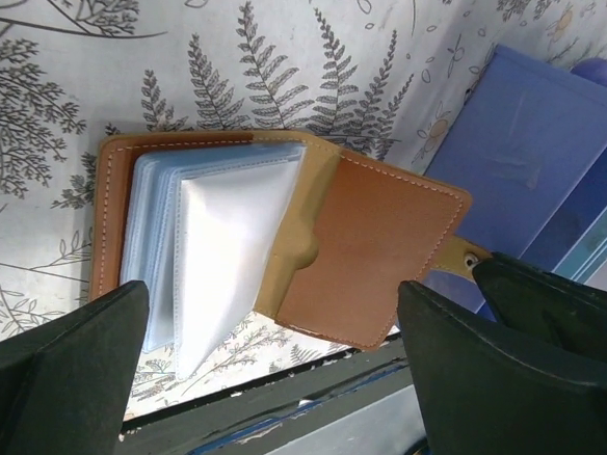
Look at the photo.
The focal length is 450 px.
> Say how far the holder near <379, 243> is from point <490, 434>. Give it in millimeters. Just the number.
121
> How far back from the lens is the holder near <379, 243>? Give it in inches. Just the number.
8.0
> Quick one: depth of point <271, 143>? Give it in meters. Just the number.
0.174
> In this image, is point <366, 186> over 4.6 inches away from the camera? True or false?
true
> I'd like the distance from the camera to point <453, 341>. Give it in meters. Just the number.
0.104
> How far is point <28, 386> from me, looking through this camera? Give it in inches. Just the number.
3.0
